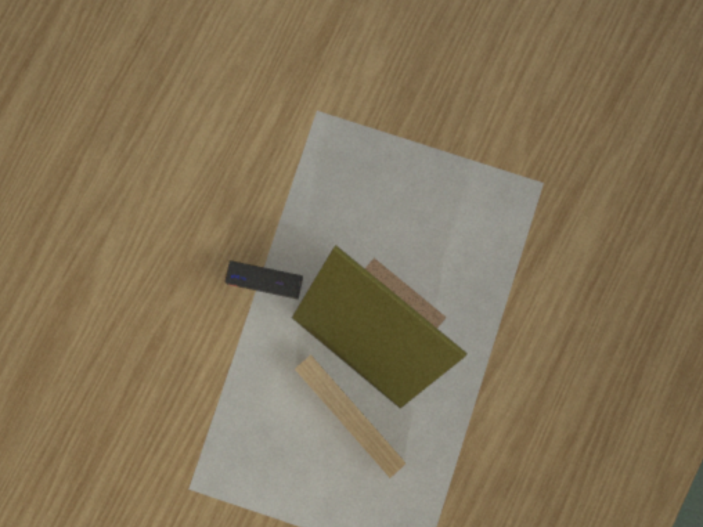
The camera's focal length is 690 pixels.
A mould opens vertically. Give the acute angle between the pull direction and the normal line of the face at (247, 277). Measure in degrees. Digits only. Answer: 1
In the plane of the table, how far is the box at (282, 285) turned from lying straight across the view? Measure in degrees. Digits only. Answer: 12
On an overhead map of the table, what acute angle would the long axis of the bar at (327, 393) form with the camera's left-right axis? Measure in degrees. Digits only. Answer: 48
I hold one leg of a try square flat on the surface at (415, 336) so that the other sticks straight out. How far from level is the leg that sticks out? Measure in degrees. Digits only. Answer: 28
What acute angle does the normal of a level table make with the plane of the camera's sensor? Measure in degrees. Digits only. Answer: 81
